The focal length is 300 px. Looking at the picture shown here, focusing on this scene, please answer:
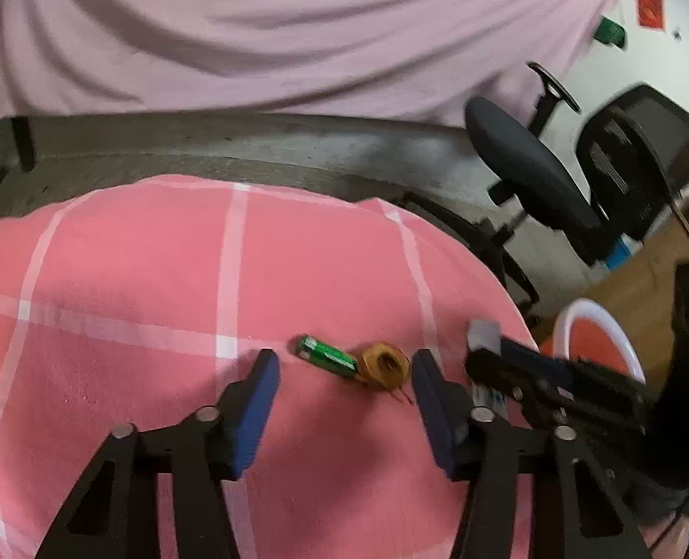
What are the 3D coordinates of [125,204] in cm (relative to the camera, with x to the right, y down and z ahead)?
(-11.4, -3.9, 12.2)

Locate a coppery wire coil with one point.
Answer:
[384, 365]

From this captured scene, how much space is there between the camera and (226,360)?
107 millimetres

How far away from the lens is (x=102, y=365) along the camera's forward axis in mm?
82

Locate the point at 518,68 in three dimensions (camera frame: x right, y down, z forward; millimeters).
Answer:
(564, -682, 664)

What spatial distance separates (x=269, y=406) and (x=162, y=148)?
1018 mm

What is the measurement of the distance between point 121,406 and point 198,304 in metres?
0.053

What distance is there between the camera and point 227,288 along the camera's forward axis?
12.1 cm

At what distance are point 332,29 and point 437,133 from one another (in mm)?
540

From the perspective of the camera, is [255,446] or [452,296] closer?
[255,446]

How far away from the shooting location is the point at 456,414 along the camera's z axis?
0.236 feet

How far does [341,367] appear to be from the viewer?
119 mm

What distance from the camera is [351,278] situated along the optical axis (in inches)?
5.92

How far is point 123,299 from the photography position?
0.099m

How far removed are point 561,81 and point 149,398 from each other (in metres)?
1.263

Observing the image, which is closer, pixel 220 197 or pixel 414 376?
pixel 414 376

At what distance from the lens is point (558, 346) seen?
221 mm

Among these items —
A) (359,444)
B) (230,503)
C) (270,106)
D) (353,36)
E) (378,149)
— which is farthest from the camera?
(378,149)

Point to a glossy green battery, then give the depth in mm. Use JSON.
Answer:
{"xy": [327, 355], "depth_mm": 118}
